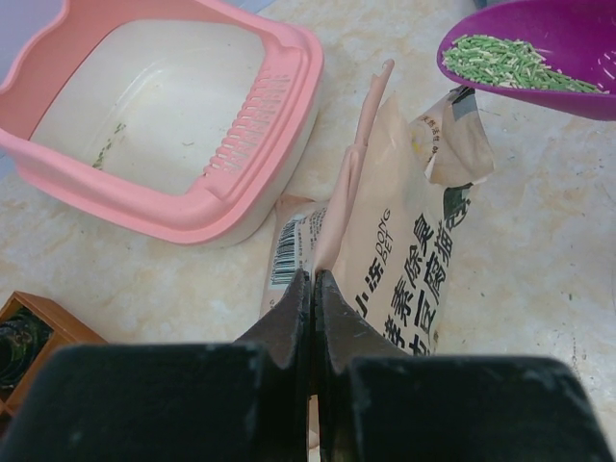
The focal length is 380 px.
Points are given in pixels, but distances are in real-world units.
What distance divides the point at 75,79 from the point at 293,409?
59.6 centimetres

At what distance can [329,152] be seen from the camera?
442 mm

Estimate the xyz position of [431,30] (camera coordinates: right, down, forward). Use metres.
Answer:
(0.151, -0.255, 0.473)

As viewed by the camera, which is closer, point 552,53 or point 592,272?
point 552,53

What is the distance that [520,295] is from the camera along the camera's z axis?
0.329 meters

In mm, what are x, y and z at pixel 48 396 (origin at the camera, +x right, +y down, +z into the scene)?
(-23, 14, 32)

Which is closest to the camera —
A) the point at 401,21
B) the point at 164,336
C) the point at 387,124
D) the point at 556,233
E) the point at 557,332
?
the point at 387,124

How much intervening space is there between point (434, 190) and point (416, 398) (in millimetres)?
226

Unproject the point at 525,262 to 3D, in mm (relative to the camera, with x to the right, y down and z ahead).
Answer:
(193, 28, 339)

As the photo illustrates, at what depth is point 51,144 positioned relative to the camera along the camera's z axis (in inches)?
19.30

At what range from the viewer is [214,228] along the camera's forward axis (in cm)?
34.8

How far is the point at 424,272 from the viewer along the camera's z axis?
0.233m

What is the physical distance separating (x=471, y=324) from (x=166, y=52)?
1.768 feet

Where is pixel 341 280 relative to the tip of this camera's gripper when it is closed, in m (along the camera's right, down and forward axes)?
(0.011, 0.001, 0.008)

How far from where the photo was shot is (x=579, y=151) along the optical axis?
36.4cm

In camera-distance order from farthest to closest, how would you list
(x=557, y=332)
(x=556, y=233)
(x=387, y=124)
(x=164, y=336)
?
(x=164, y=336) > (x=556, y=233) > (x=557, y=332) > (x=387, y=124)

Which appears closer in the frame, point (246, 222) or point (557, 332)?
point (557, 332)

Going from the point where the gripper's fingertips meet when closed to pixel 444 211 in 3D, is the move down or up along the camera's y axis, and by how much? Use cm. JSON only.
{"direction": "up", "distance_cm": 3.3}

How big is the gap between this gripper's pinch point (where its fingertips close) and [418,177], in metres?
0.107

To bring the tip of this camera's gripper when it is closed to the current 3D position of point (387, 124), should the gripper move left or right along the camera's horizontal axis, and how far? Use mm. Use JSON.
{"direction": "right", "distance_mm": 38}

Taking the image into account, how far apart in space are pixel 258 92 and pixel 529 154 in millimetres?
283

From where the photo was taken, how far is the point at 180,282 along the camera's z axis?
1.404ft

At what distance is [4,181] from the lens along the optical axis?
22.99 inches

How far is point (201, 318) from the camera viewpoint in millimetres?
404

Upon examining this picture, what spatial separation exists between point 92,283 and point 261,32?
0.358 metres

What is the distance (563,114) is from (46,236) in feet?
2.138

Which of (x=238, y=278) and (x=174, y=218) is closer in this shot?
(x=174, y=218)
